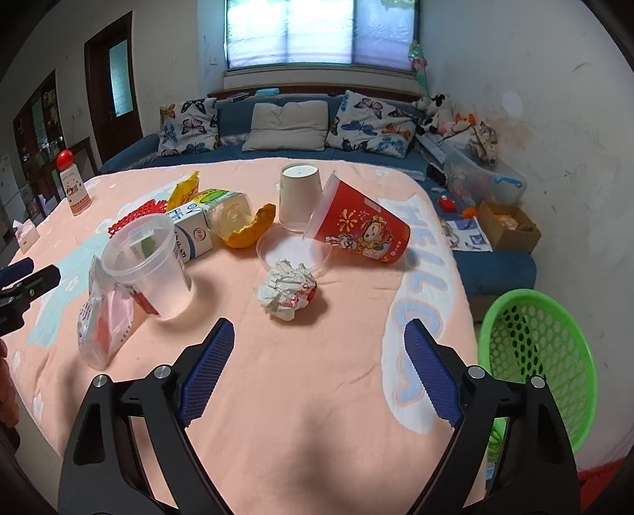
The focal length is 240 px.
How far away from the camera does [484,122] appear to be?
105.5cm

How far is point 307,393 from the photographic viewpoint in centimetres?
18.7

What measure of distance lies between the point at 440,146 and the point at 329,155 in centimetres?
73.2

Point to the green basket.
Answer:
(555,317)

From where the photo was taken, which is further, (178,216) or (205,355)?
(178,216)

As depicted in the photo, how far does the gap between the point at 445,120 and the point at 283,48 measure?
183.3cm

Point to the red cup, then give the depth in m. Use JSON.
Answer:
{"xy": [363, 230], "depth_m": 0.262}

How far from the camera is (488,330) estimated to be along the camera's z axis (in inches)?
8.76

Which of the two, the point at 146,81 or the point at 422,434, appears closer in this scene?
the point at 422,434

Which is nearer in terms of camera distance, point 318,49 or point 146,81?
point 146,81

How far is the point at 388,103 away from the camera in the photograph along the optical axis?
1.536m

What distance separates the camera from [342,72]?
1.928m

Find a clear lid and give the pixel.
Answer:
(274, 246)

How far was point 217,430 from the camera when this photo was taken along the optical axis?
0.502 feet

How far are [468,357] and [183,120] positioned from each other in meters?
2.129

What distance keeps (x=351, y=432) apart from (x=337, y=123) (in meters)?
1.811

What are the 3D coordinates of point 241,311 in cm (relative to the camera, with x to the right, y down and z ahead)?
(-8.3, 6.1, 24.8)

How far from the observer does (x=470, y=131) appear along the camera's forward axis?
1100 millimetres

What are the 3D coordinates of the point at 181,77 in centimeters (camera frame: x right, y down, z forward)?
(-123.8, -160.2, 149.2)

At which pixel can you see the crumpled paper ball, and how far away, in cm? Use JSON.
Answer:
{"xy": [286, 292], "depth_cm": 21.9}

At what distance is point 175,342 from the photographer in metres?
0.213

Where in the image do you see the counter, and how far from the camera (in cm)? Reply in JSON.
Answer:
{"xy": [317, 416], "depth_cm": 17.1}
